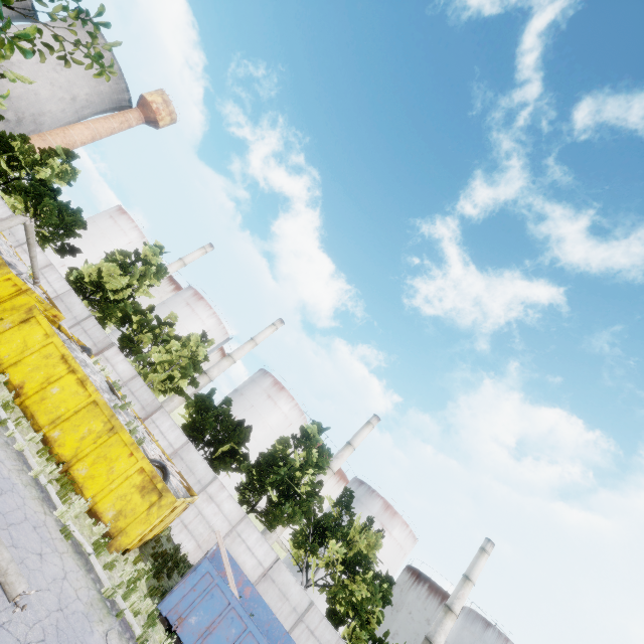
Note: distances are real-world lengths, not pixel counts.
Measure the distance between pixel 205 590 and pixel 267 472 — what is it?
8.85 m

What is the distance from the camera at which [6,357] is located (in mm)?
14312

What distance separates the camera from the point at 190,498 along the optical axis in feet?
50.2

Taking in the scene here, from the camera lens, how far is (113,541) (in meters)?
12.0

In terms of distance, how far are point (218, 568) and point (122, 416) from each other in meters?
8.82

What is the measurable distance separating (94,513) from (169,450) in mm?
7823

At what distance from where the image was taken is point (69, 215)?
3095cm

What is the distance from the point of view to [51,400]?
45.4ft

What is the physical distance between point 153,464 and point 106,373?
6.93m

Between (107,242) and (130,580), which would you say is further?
(107,242)

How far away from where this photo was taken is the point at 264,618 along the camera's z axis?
1525cm

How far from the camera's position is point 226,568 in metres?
14.9

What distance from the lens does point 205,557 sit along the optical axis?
41.0 ft

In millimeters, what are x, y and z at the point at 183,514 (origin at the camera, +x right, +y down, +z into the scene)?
(-8077, 11249, 18797)

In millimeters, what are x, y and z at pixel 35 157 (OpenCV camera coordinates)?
(-27464, -15783, 30891)

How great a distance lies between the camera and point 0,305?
1681 centimetres

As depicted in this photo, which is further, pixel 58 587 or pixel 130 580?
pixel 130 580

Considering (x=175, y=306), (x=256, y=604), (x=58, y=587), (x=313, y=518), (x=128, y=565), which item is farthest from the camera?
(x=175, y=306)

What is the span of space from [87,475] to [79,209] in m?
28.5

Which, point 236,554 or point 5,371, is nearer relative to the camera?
point 5,371

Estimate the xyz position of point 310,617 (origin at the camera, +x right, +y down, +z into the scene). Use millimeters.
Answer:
(-630, 16079, 17531)

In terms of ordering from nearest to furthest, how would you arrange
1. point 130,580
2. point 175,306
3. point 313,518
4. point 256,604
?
point 130,580, point 256,604, point 313,518, point 175,306

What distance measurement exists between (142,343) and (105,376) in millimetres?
10106
